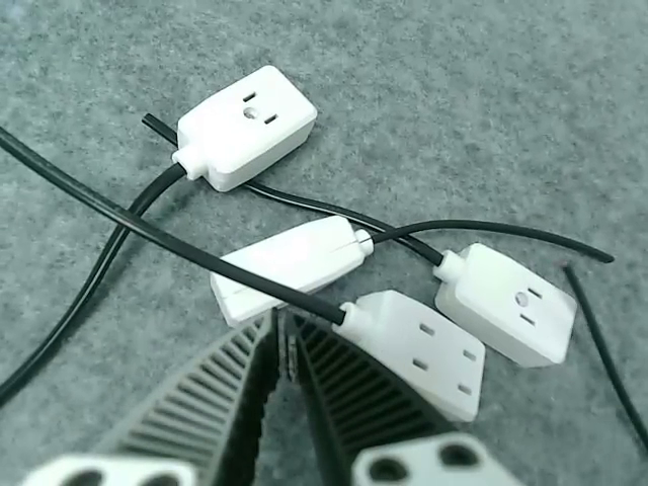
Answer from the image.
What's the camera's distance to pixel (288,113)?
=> 16.9cm
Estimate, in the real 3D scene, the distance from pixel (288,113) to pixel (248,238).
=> 4.9cm
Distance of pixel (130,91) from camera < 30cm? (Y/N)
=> Y
